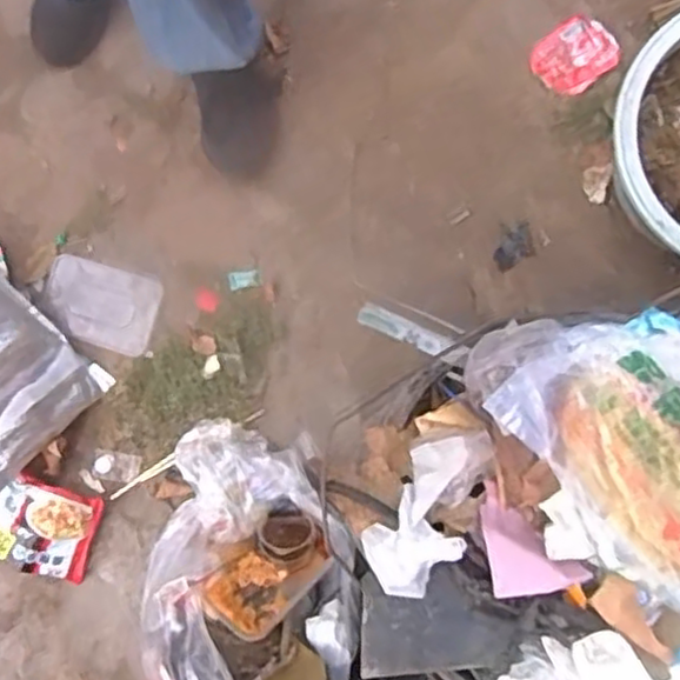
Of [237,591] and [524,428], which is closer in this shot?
[524,428]

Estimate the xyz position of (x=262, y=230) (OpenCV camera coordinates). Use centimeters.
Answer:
(-10.9, -15.4, 110.1)

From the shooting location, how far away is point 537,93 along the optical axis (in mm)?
1105

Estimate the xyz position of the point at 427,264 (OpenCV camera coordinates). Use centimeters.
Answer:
(11.6, -10.5, 110.4)

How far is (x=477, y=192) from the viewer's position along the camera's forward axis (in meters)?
1.11

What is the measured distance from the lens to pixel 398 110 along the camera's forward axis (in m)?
1.13

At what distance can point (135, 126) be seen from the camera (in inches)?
42.54

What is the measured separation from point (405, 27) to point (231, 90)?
277 mm

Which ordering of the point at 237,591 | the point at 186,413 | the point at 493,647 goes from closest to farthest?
the point at 493,647
the point at 237,591
the point at 186,413

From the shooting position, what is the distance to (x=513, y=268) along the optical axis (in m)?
1.09

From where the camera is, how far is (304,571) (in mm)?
934

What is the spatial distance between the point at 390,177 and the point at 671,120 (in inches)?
13.99

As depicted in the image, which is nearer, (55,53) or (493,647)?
(493,647)

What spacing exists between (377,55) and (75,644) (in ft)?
2.95

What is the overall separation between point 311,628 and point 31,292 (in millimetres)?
570

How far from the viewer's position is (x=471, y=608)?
2.154ft

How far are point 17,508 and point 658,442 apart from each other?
2.455 feet

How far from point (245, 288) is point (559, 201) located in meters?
0.44

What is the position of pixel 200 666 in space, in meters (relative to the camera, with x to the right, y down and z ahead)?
(-0.153, 0.351, 0.865)

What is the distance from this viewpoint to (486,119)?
1116 millimetres

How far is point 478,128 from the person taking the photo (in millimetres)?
1119

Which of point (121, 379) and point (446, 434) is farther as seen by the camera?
point (121, 379)

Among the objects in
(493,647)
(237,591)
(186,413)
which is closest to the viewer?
(493,647)
